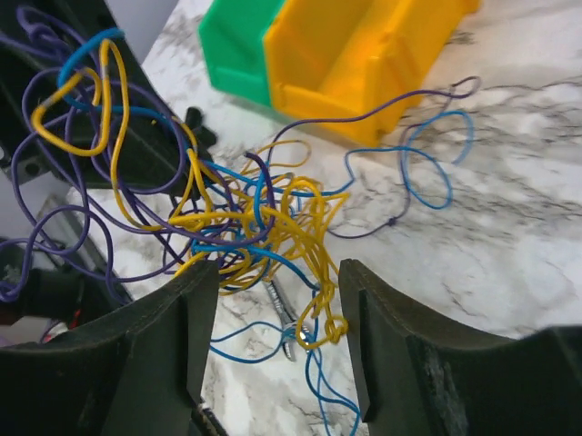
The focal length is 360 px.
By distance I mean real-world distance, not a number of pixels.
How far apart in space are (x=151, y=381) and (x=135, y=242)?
0.42 m

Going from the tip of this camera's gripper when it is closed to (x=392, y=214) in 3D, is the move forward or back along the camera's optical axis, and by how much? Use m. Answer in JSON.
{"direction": "forward", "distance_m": 0.125}

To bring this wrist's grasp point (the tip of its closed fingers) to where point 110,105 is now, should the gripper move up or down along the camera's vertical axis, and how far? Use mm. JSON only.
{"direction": "up", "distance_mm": 64}

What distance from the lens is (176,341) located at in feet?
0.30

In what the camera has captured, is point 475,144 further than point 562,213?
Yes

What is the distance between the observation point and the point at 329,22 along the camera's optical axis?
0.33 metres

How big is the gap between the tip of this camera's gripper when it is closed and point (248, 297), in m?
0.19

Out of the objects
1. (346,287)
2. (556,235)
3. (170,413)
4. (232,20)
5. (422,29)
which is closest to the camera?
(170,413)

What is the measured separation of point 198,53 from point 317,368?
0.47m

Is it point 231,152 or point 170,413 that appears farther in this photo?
point 231,152

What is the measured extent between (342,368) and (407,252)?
9.7 centimetres

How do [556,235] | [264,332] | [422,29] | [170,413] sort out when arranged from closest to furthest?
[170,413] → [556,235] → [422,29] → [264,332]

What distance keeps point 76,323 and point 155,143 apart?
0.43m

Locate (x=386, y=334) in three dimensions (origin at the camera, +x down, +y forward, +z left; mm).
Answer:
(24, 74, -19)

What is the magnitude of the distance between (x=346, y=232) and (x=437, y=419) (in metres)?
0.24

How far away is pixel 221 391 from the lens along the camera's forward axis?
311 millimetres

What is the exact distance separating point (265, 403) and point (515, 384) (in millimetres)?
282

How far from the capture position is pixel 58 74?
14.1 cm

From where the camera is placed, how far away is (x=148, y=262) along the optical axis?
431mm

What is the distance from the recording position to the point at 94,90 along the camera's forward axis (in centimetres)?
14.2

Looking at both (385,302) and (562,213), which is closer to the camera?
(385,302)

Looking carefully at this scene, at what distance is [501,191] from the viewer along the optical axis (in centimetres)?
23.6

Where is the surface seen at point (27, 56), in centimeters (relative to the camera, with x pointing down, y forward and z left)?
(-6.4, 13.7, 10.3)

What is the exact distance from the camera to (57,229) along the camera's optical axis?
61.0cm

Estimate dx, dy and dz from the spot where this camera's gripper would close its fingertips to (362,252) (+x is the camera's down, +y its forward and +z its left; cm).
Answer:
(0.5, 12.9, -6.0)

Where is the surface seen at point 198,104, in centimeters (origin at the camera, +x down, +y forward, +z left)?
(-15.5, 47.9, 12.7)

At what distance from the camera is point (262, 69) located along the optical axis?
0.42 metres
